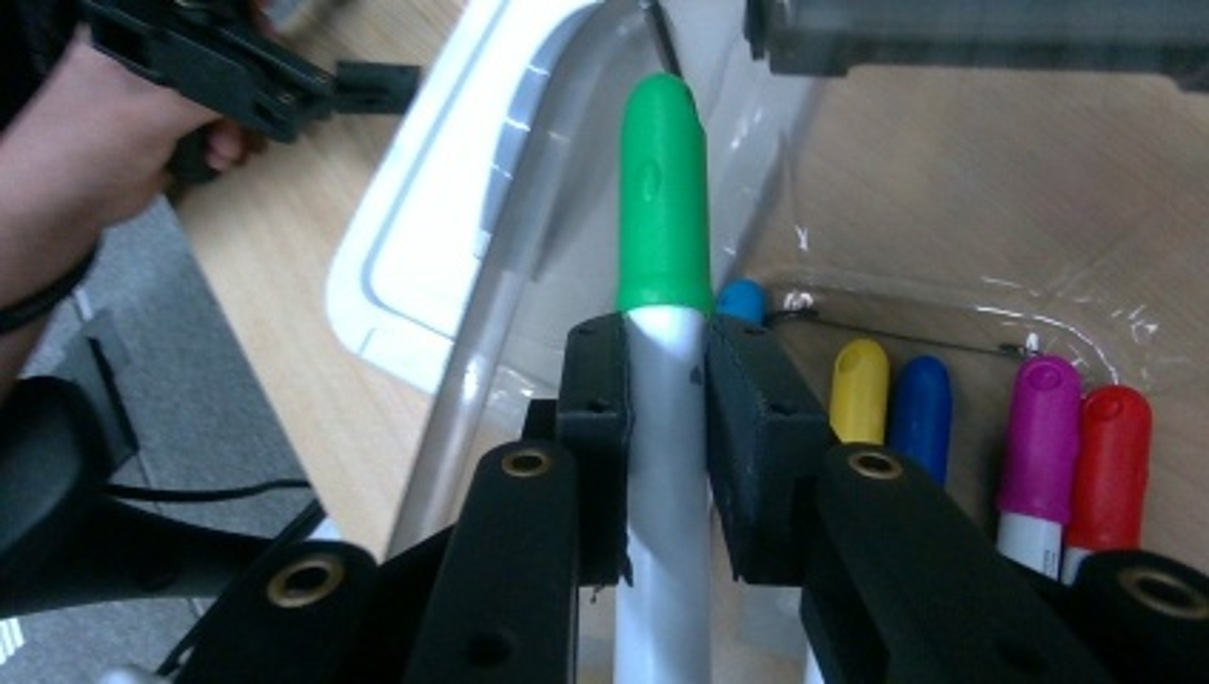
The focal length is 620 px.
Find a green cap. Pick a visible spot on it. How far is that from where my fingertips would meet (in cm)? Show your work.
Where the fingertips would meet: at (652, 377), depth ≈ 11.2 cm
Green cap: at (662, 200), depth ≈ 11.2 cm
Ahead = object depth - fingertip depth = 11.2 - 11.2 = 0.0 cm
Right of the fingertips ≈ 0.2 cm
Down from the fingertips ≈ -3.2 cm
Distance = sqrt(ahead^2 + right^2 + down^2) = sqrt(0.0^2 + 0.2^2 + (-3.2)^2) = 3.2 cm
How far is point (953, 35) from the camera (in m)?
0.118
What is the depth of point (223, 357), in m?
1.172
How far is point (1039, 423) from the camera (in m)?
0.174
